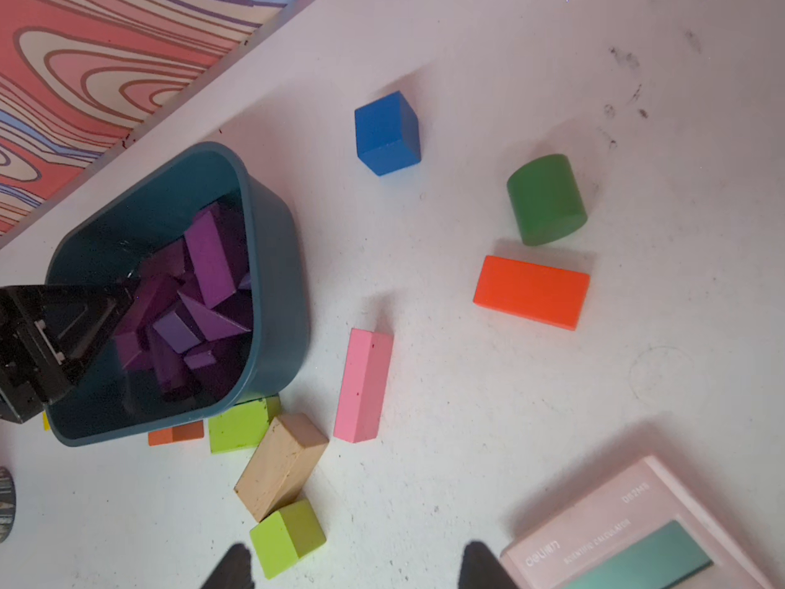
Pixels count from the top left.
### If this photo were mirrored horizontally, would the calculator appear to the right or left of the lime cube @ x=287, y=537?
Left.

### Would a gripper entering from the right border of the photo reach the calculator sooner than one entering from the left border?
Yes.

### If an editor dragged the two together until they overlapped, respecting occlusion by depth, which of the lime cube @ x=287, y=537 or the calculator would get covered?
The lime cube.

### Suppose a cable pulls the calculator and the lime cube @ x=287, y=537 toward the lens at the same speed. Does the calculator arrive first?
Yes.

